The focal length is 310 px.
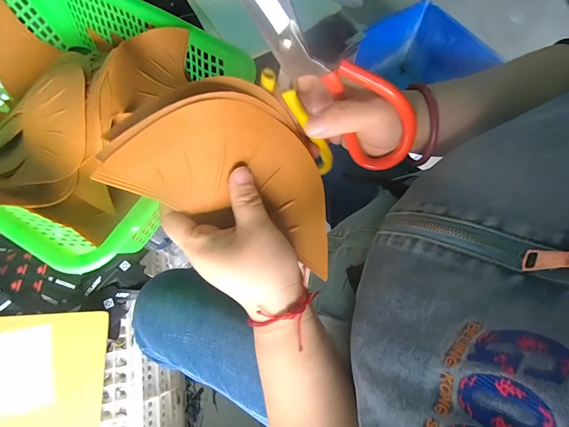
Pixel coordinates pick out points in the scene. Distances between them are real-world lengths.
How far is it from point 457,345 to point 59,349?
23.84 inches

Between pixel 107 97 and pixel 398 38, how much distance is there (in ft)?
3.340

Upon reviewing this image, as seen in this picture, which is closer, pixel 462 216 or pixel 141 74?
pixel 462 216

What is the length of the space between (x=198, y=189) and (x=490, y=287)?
0.644ft

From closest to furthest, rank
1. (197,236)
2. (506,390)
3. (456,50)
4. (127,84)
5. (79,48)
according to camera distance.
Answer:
(506,390), (197,236), (127,84), (79,48), (456,50)

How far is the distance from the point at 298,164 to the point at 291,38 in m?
0.093

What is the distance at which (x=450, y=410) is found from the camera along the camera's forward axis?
0.509ft

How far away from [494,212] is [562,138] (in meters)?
0.058

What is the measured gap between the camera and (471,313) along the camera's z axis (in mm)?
171

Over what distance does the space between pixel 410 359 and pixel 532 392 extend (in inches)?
2.27

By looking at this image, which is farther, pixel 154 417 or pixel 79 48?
pixel 154 417

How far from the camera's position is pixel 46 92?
35.5cm

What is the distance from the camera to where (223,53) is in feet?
1.200

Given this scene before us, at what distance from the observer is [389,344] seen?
193mm

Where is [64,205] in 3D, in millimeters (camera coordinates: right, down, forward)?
(-247, -8, 353)

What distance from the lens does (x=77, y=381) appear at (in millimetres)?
521

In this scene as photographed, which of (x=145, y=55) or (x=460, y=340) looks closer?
(x=460, y=340)

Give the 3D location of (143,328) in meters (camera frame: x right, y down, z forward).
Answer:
(-0.186, 0.152, 0.414)

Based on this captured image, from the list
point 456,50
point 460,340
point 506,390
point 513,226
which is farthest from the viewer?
point 456,50

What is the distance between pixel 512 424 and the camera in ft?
0.446

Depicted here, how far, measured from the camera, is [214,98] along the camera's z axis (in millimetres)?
220

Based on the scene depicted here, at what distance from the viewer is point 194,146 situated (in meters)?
0.224

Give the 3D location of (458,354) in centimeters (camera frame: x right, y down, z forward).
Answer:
(8.9, 7.2, 16.0)
